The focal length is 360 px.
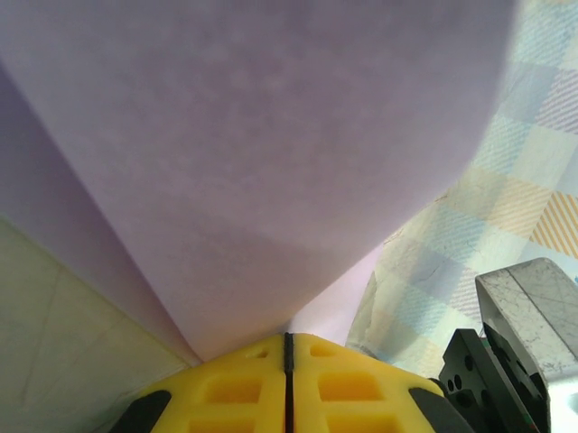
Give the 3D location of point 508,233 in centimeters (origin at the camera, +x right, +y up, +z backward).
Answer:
(21.1, -1.5, -33.1)

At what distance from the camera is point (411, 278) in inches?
6.26

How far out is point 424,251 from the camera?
0.512ft

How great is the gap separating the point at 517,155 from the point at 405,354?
141 mm

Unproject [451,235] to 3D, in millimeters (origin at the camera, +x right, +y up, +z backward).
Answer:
(85, -9, -180)

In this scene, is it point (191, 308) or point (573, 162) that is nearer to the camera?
point (191, 308)

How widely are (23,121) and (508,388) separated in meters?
0.176

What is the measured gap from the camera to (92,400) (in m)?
0.055

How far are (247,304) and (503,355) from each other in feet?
0.383

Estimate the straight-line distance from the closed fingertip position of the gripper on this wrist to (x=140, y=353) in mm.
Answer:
44

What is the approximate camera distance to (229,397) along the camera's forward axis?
71 millimetres

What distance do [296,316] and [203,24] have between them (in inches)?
2.75

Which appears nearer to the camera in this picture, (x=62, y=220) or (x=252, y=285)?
(x=62, y=220)

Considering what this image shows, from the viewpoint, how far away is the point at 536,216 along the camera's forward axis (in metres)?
0.469

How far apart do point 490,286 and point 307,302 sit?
64 mm

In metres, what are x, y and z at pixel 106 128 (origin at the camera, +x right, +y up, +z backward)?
(-0.020, 0.010, -0.040)

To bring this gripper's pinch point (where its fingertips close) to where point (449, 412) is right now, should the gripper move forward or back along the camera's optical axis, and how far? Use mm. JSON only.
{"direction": "back", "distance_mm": 37}

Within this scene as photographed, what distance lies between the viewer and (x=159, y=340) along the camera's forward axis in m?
0.060

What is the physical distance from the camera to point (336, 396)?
0.072 metres

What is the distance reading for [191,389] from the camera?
0.064 m

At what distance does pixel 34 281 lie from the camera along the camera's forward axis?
0.042 metres

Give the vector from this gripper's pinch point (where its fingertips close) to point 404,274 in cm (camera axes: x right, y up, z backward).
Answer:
(5.0, 1.1, -5.6)

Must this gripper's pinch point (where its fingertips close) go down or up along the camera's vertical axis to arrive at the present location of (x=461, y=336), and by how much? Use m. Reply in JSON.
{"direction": "down", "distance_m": 0.020}

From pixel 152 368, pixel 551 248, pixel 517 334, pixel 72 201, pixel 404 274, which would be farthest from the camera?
pixel 551 248

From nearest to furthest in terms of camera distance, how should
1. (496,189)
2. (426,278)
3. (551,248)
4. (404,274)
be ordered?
1. (404,274)
2. (426,278)
3. (496,189)
4. (551,248)

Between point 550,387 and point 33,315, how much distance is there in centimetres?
11.7

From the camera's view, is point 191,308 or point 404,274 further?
point 404,274
